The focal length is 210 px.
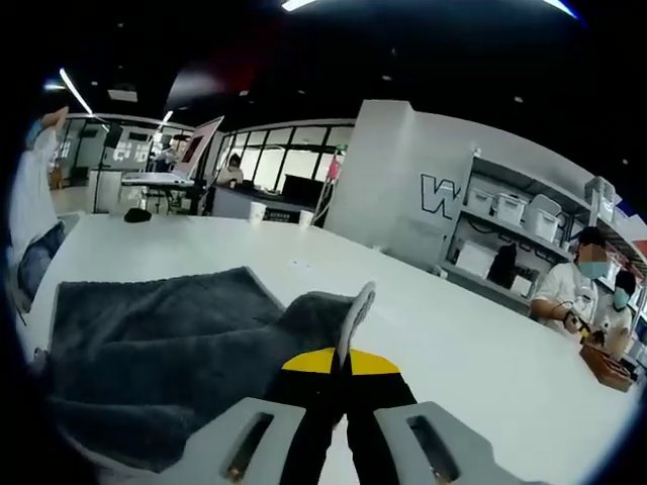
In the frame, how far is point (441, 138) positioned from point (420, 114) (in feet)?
1.623

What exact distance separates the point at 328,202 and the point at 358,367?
282.6cm

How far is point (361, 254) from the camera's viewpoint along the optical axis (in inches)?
34.18

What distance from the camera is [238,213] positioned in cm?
231.9

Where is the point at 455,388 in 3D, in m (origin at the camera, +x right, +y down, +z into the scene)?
(0.166, 0.184, 0.214)

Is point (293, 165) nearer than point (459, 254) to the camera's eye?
No

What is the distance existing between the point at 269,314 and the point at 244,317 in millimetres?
36

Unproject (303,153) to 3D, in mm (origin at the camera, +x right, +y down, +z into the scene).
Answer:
(-606, -2034, 3995)

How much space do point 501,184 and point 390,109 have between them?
1.706 metres

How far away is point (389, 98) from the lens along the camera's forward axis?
7.741 ft

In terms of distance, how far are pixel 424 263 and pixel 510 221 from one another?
938 millimetres

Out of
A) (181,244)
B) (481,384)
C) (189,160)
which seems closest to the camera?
(481,384)

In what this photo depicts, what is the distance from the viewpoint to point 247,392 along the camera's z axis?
0.139 m

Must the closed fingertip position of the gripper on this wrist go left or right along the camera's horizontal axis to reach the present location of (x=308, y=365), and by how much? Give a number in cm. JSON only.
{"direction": "left", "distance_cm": 2.3}

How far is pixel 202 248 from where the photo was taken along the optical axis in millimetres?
435

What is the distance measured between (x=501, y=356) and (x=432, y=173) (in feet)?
8.230

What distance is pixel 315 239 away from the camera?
34.56 inches

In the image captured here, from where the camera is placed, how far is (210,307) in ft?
0.775

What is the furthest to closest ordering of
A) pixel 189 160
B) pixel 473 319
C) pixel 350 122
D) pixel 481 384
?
pixel 350 122 → pixel 189 160 → pixel 473 319 → pixel 481 384

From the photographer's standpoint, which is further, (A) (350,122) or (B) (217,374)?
(A) (350,122)

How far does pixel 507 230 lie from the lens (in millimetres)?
1728

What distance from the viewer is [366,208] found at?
2.621 metres

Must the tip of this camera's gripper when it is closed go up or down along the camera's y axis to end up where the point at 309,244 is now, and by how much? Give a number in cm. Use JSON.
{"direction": "up", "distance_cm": 8.9}

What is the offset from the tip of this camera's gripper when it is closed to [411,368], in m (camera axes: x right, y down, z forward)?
(0.096, 0.102, 0.122)

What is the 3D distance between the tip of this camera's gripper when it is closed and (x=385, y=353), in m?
0.180

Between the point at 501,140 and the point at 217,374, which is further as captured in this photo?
the point at 501,140

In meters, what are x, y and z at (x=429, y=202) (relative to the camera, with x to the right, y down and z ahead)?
(1.161, -0.616, 2.381)
